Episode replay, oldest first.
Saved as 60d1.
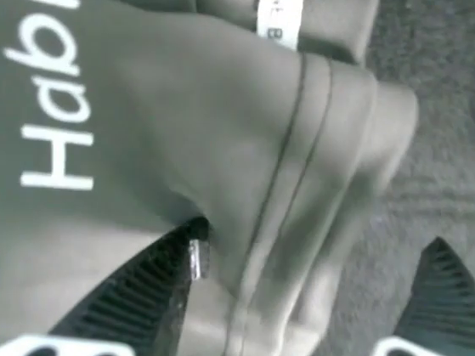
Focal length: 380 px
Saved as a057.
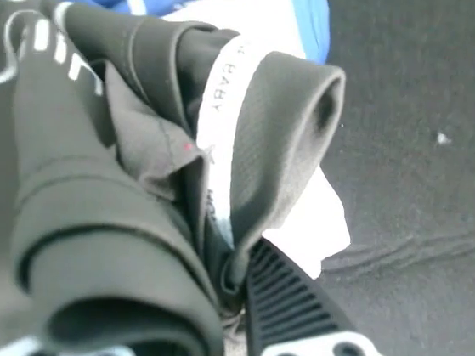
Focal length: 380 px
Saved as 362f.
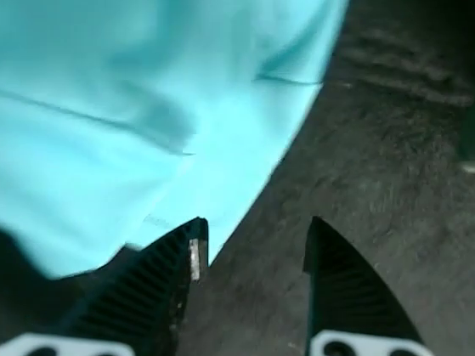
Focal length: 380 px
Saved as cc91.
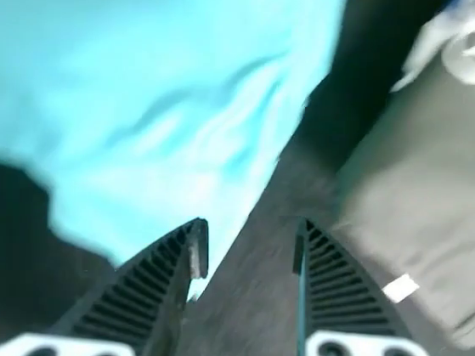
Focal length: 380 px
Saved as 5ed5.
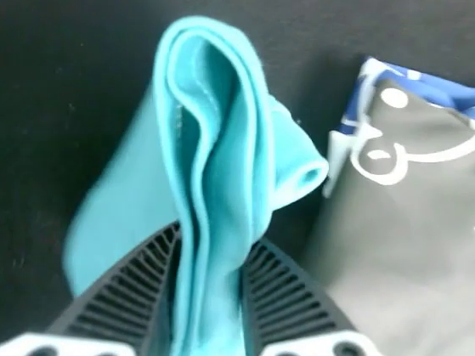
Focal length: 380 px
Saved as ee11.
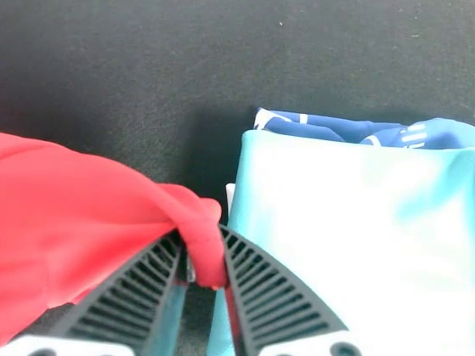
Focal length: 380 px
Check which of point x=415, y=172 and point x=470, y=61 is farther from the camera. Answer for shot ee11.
point x=470, y=61

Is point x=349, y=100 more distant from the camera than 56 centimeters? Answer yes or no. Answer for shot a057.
no

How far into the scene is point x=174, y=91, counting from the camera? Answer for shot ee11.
27.5 centimeters

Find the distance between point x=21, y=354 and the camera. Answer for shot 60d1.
7.1 centimeters

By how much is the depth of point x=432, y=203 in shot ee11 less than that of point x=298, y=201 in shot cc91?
6.0 centimeters

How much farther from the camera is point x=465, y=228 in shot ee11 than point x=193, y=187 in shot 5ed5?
9.0 centimeters

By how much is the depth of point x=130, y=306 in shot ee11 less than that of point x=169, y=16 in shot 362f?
4.2 centimeters

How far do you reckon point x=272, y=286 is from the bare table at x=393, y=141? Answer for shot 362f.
9.2 centimeters

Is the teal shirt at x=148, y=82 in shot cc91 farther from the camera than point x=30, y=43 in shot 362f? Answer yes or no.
yes

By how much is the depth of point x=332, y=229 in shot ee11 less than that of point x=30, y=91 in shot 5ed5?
4.4 centimeters

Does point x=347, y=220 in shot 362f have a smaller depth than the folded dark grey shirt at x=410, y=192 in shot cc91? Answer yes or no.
yes

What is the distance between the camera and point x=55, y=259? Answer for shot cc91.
26.0 centimeters

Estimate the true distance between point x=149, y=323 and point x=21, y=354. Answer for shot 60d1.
2.6 centimeters

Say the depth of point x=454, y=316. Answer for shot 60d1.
8.9 centimeters

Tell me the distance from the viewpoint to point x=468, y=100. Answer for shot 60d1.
13.1 centimeters

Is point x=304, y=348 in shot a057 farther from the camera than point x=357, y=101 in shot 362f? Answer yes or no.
no

